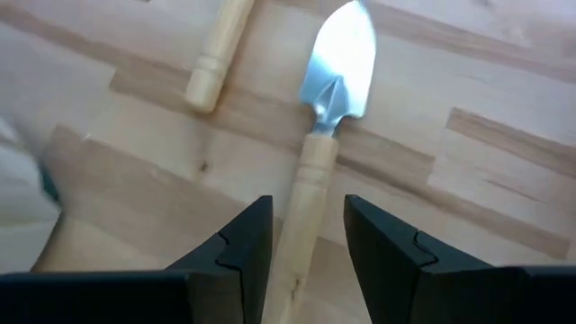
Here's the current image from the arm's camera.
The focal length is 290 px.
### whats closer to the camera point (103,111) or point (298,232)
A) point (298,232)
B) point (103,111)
A)

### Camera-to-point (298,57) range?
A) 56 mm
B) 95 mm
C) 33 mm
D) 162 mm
D)

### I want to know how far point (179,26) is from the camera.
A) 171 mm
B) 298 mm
A)

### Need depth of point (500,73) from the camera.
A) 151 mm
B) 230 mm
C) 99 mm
A)

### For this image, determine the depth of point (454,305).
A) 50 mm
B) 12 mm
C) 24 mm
A)

